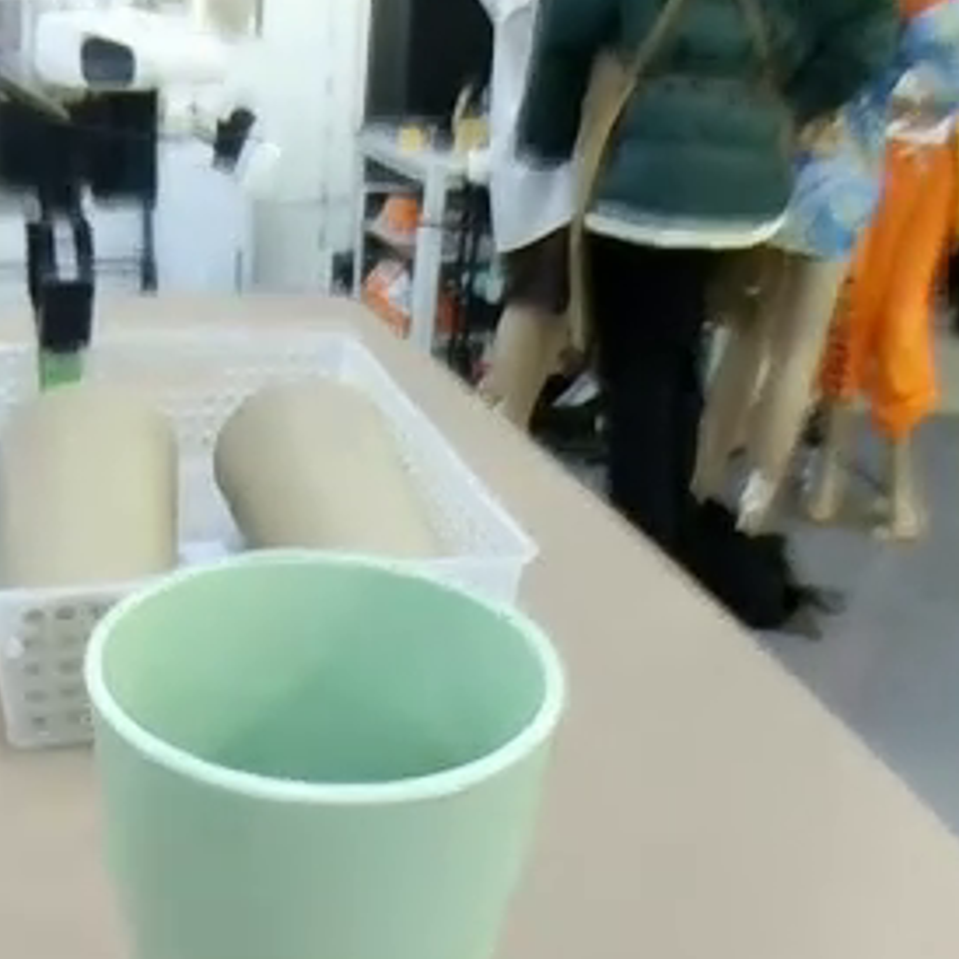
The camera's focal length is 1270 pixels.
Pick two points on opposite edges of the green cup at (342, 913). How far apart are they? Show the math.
Real span ≈ 7.2 cm
Edges: (130, 938), (513, 894)
Apparent span = √((513 − 130)² + (938 − 894)²) = 386 px
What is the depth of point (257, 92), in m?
3.875
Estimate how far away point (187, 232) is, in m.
3.859
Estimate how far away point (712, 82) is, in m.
1.763
